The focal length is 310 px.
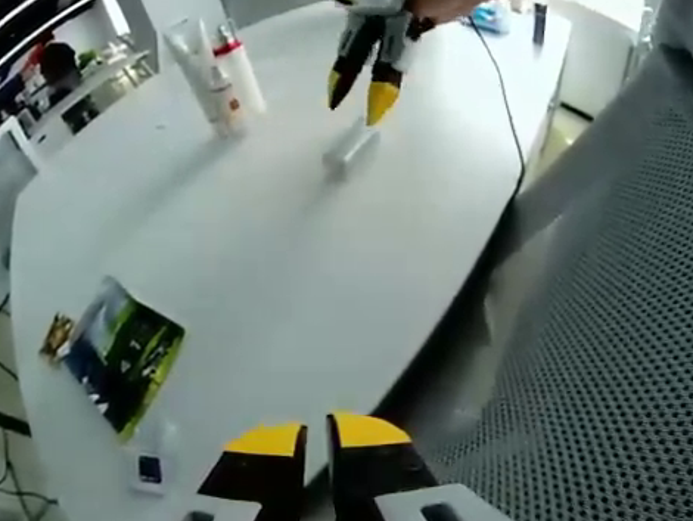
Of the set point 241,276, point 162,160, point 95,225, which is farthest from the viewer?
point 162,160

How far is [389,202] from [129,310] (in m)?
0.274

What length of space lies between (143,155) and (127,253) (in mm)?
237

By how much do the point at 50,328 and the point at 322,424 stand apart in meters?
0.359

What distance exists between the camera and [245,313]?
0.239 meters

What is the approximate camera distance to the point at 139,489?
0.511ft

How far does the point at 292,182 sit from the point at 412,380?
0.227 meters

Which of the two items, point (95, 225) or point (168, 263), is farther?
point (95, 225)

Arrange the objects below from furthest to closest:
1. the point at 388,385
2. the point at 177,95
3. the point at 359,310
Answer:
the point at 177,95 → the point at 359,310 → the point at 388,385

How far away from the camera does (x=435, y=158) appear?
1.048 feet

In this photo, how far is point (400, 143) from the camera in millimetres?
340

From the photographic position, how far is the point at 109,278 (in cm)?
28.0

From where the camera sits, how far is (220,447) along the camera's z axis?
179 mm

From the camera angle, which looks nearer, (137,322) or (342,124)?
(137,322)

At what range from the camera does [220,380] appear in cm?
20.8

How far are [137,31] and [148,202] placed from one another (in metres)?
2.970

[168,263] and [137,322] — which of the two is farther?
[168,263]

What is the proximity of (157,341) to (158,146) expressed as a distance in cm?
37.6

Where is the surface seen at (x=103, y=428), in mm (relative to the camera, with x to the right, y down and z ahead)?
(-212, 149, 185)

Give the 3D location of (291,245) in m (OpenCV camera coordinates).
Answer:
(-0.048, -0.013, 0.272)

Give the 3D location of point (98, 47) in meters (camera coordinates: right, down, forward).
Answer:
(-3.914, -3.603, 2.973)

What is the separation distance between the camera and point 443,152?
32.4 centimetres

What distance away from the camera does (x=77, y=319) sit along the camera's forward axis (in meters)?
0.256
